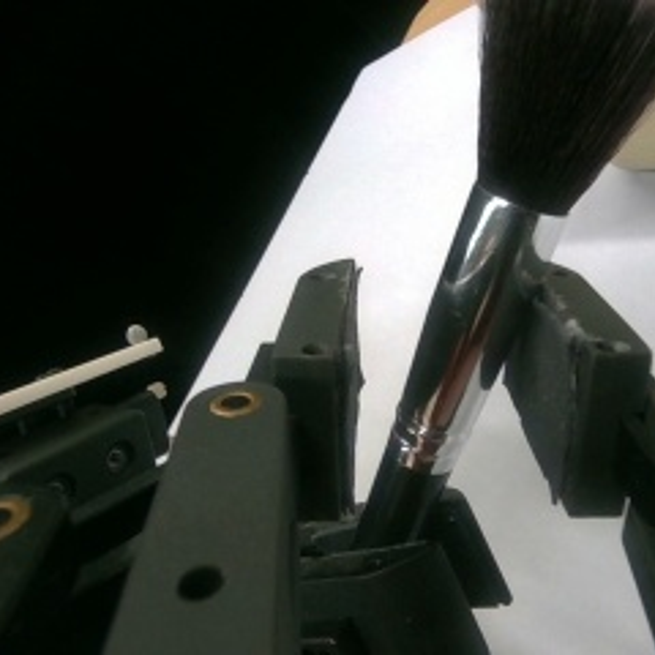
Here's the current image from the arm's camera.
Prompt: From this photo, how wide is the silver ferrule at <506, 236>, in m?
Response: Roughly 0.013 metres

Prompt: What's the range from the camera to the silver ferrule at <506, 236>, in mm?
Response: Roughly 84 millimetres

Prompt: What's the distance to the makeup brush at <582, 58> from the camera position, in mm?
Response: Roughly 67 millimetres

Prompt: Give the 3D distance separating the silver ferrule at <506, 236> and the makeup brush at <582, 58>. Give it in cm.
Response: Roughly 2.5 centimetres

